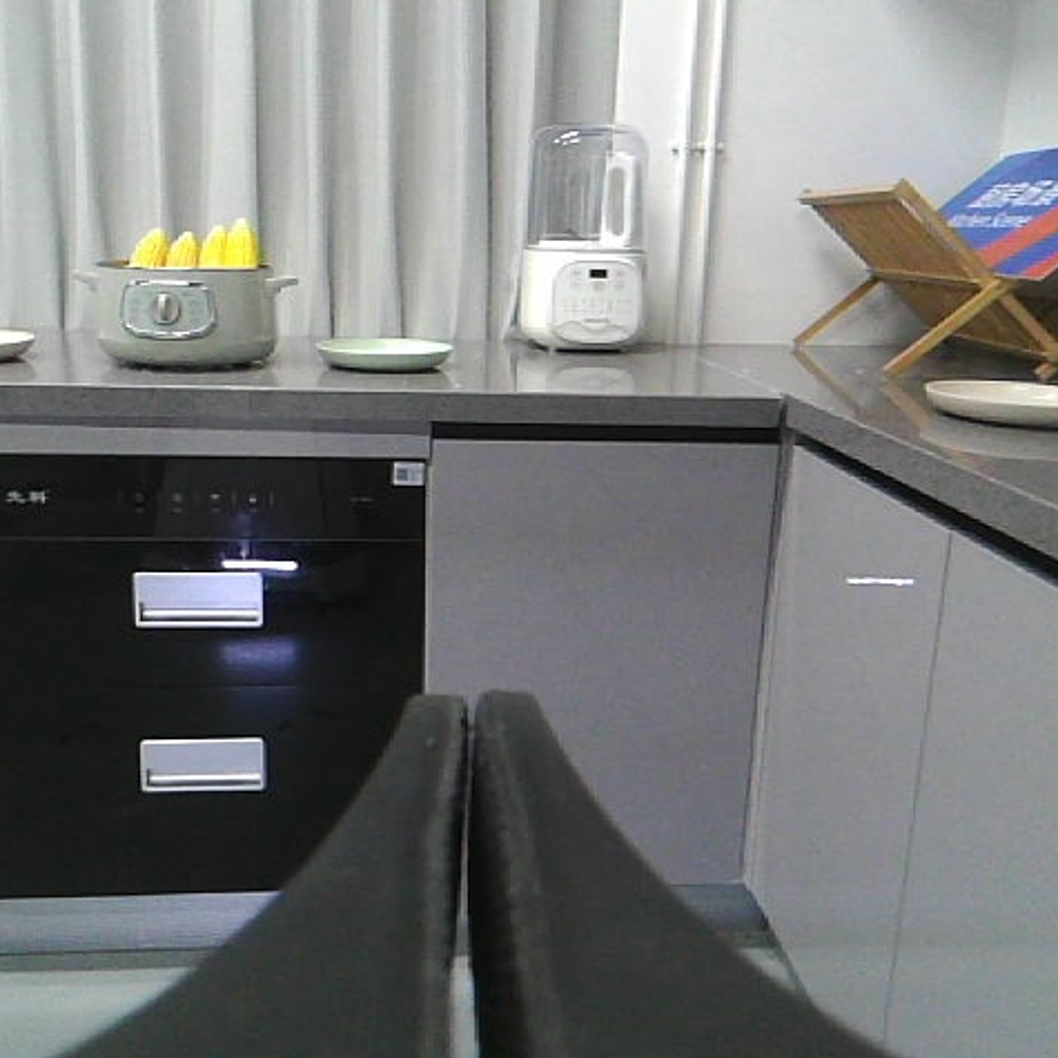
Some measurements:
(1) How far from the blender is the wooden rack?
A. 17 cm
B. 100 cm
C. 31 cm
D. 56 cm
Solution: D. 56 cm
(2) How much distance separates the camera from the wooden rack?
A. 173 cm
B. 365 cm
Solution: A. 173 cm
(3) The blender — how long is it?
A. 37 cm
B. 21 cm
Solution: A. 37 cm
